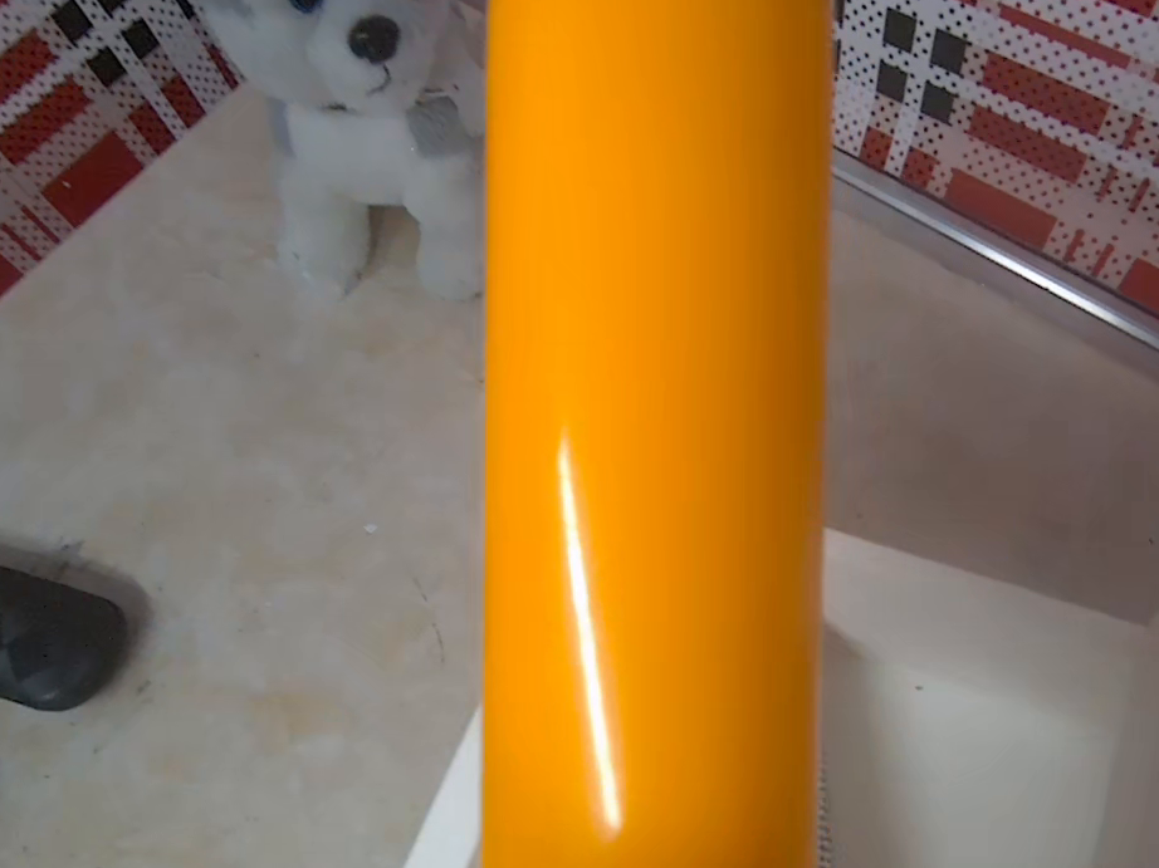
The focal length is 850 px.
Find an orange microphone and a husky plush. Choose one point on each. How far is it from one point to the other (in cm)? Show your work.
Orange microphone: pixel (648, 432), depth ≈ 8.0 cm
Husky plush: pixel (333, 10), depth ≈ 37.8 cm
Difference across the image ≈ 24.5 cm
Depth difference = 37.8 - 8.0 = 29.8 cm
Distance = √(difference across the image² + depth difference²) = √(24.5² + 29.8²) = 38.6 cm
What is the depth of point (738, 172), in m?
0.080
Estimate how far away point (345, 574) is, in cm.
46.7
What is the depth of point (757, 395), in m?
0.082
